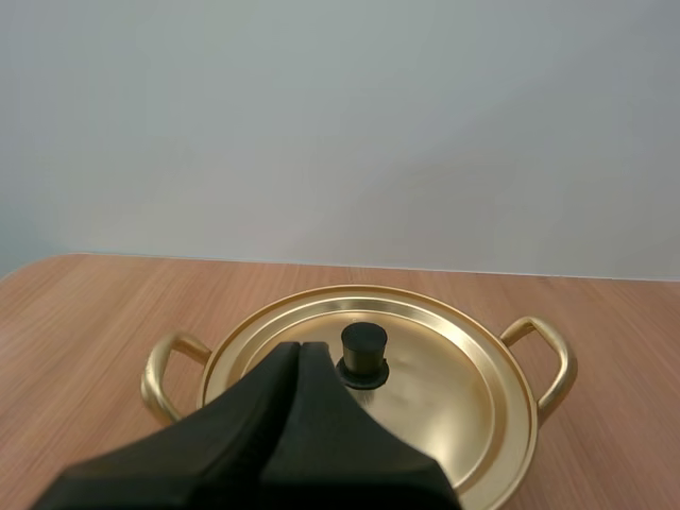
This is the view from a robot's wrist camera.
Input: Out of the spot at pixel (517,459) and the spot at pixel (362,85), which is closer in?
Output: the spot at pixel (517,459)
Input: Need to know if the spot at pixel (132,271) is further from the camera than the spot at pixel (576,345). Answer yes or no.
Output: yes
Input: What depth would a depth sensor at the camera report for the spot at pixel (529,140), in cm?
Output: 37.5 centimeters
